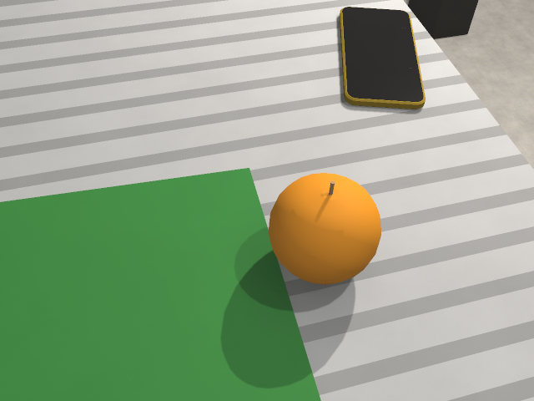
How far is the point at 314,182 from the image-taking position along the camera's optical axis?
42.6 cm

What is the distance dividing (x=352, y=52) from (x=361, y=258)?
270 millimetres

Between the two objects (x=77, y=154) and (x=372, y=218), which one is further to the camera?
(x=77, y=154)

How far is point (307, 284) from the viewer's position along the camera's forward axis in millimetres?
456

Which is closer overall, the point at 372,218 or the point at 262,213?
the point at 372,218

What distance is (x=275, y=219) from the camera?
0.43 meters

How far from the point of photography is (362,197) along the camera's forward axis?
1.391ft

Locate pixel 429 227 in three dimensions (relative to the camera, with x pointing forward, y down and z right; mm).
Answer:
(496, 20, 121)

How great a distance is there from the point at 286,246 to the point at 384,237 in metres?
0.10

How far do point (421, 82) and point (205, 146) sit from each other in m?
0.21

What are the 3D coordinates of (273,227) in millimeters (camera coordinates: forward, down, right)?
(430, 18, 4)

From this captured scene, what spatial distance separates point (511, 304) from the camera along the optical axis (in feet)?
1.49

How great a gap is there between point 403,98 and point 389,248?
163 millimetres

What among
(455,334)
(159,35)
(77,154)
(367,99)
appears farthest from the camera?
(159,35)

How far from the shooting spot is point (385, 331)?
435mm

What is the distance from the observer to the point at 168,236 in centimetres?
47.7

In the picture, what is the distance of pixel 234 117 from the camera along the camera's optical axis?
56.7 cm

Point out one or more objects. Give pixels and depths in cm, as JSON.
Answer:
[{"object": "phone", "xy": [380, 58], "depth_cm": 61.9}]
